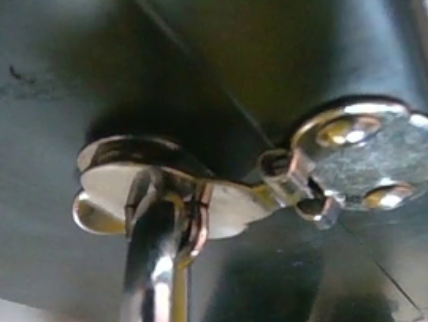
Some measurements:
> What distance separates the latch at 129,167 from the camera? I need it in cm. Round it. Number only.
7
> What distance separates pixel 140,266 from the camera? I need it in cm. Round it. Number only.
7
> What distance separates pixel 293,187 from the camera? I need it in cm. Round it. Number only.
8
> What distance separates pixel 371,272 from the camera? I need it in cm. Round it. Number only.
13
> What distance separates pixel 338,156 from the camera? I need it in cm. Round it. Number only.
8
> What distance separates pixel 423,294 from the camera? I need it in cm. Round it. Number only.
15
